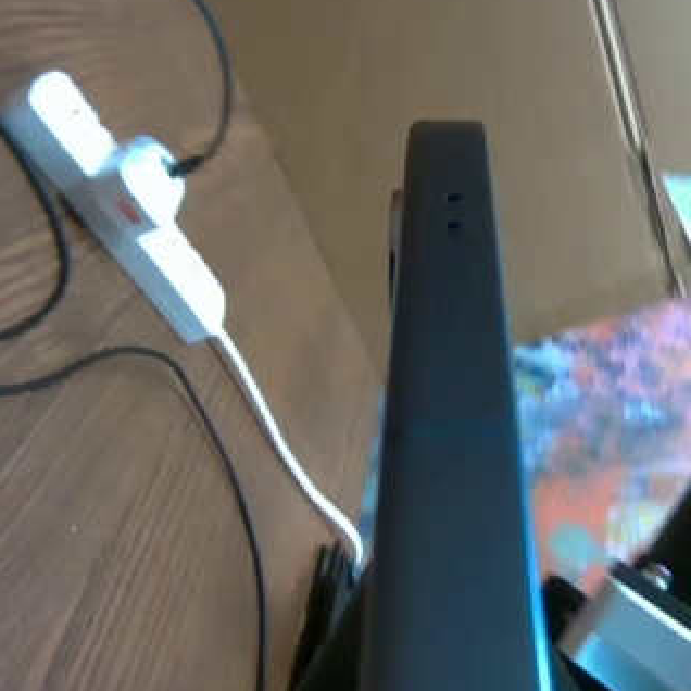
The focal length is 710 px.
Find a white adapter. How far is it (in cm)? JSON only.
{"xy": [111, 179], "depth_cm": 43.9}
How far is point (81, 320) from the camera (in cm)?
43.1
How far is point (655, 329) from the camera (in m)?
1.02
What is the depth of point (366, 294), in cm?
98.6
